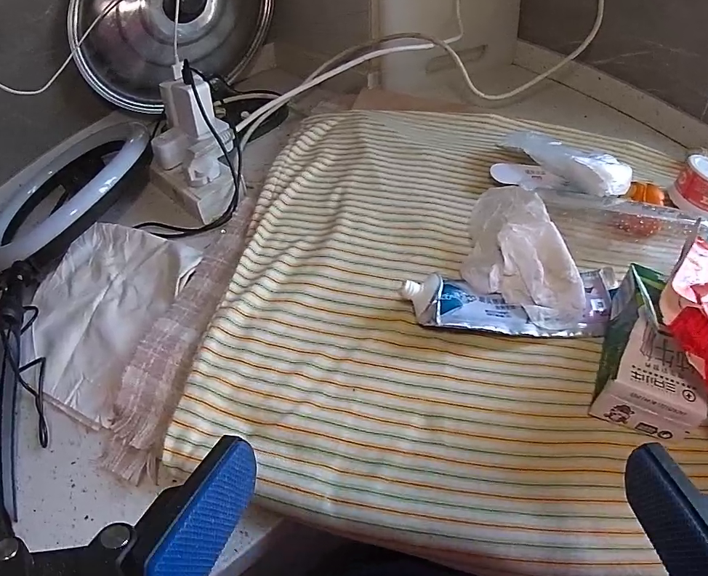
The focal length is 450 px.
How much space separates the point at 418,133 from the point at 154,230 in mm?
291

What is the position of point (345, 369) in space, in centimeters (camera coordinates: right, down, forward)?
(-0.6, 5.2, 28.6)

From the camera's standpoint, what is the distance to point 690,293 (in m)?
0.181

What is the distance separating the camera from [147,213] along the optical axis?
43.5 centimetres

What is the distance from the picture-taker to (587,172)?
0.293m

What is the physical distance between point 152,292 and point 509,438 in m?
0.305

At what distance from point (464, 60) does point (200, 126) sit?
0.394 meters

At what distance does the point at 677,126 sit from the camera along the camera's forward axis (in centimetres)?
48.0

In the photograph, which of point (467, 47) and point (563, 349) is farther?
point (467, 47)

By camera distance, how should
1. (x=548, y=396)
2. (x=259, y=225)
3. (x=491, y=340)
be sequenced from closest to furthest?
(x=548, y=396) < (x=491, y=340) < (x=259, y=225)

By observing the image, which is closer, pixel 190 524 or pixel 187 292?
pixel 190 524

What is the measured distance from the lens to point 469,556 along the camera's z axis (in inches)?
7.89

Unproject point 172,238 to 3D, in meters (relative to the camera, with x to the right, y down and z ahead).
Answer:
(-0.176, -0.049, 0.405)

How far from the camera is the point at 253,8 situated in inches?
22.07

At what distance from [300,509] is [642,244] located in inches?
13.65

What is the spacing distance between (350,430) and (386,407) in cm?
2.6

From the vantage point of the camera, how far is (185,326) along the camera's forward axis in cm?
32.0

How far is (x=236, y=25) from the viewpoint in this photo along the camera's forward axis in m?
0.549

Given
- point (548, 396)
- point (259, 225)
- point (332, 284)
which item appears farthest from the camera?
point (259, 225)

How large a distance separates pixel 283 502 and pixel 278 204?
257mm

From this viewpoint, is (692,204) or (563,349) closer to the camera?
(563,349)

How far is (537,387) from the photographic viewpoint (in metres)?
0.262

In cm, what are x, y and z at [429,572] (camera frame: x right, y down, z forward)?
(7.2, 31.6, 42.2)
